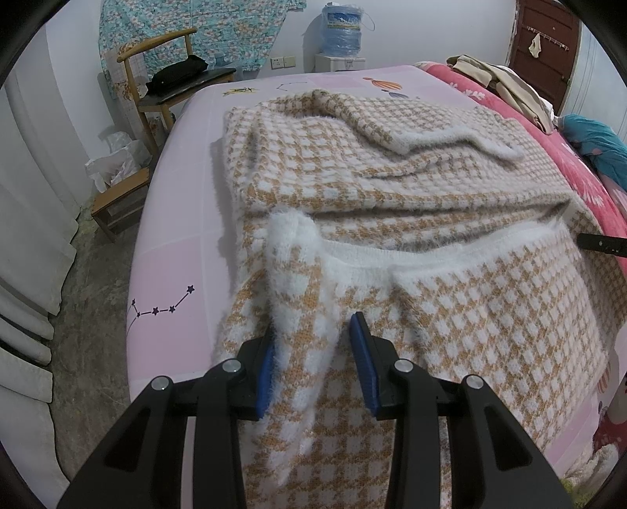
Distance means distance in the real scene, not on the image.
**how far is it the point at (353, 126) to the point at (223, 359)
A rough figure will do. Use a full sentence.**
The distance separating the point at (353, 126) and the point at (223, 359) is roughly 208 millimetres.

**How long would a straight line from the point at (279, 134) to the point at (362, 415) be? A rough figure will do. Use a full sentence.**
The estimated distance from the point at (362, 415) to the point at (279, 134) is 192 millimetres.

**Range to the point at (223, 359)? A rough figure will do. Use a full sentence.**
The image puts the point at (223, 359) at a depth of 104 millimetres.

